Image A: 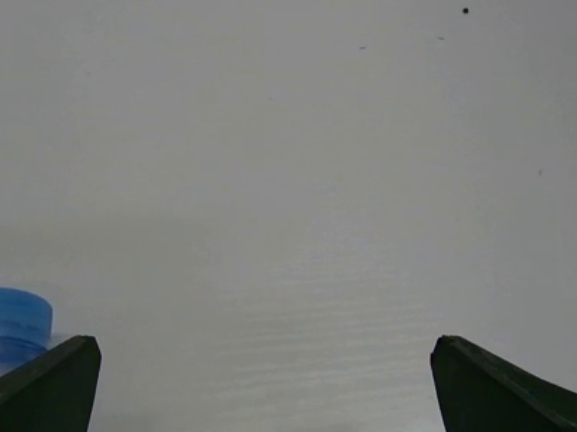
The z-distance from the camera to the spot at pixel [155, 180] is 10 inches.
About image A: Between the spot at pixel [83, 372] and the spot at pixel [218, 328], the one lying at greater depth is the spot at pixel [218, 328].
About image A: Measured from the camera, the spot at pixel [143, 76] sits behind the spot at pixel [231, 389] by 3 inches.
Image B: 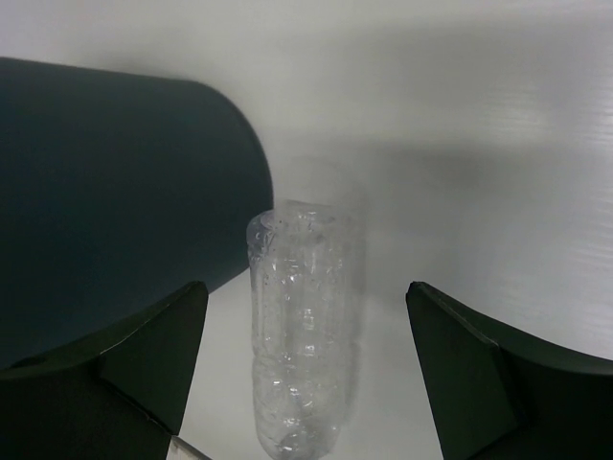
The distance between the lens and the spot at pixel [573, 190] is 7 inches.
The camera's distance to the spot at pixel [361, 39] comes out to 8 inches.
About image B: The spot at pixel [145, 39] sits 11 inches from the camera.
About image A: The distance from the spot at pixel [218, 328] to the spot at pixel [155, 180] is 3 inches.
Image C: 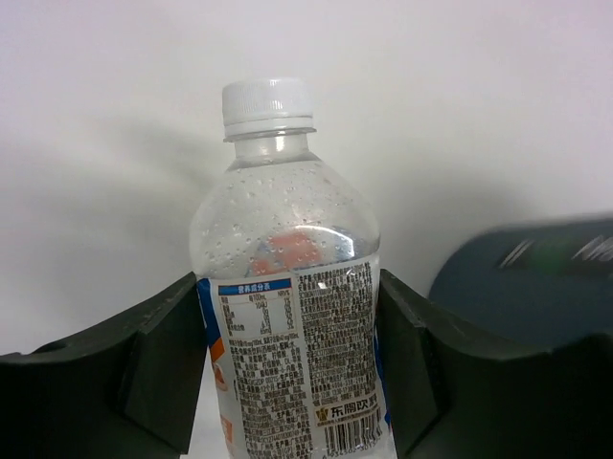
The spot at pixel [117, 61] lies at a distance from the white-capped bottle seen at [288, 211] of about 7 inches.
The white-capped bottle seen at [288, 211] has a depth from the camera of 5 inches.
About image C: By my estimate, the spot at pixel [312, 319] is 5 inches from the camera.
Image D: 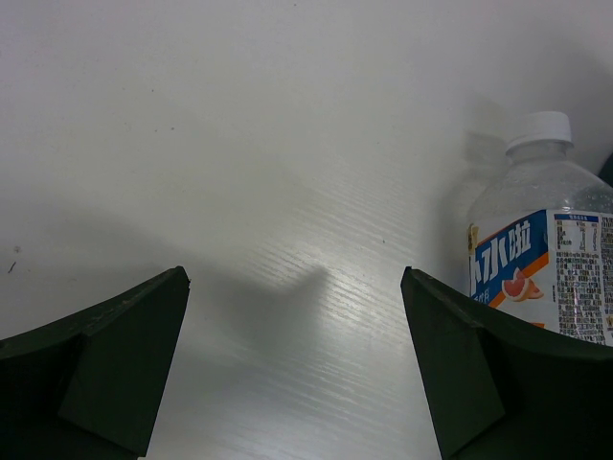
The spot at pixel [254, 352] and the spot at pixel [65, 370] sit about 4 inches from each other.
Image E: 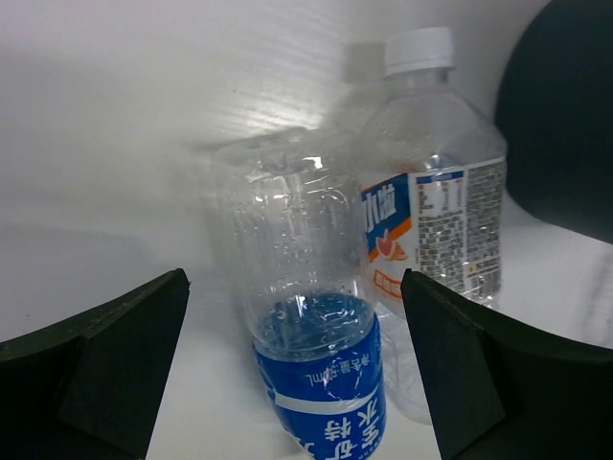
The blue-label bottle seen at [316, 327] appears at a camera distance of 7 inches.
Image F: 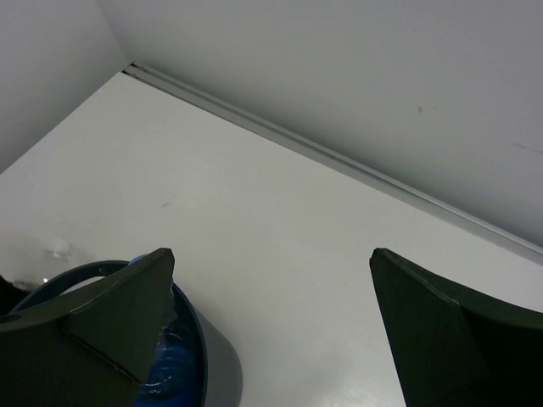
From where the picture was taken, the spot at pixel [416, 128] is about 20 inches away.
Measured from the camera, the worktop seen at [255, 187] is 24 inches away.
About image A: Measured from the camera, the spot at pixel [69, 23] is 12 inches away.
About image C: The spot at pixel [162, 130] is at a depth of 9 inches.
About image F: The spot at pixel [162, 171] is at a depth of 25 inches.
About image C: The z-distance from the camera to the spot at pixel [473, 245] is 10 inches.
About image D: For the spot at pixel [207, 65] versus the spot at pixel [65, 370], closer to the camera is the spot at pixel [65, 370].
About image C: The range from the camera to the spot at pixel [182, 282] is 5 inches.
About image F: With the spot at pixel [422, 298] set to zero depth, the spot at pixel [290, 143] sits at 22 inches.
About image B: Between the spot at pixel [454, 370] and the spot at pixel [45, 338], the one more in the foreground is the spot at pixel [454, 370].
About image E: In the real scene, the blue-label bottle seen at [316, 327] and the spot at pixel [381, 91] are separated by 5 inches, point to point.
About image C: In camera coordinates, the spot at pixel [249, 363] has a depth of 5 inches.
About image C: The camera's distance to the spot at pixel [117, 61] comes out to 9 inches.
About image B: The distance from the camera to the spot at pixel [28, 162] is 5 inches.
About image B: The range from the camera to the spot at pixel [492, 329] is 4 inches.
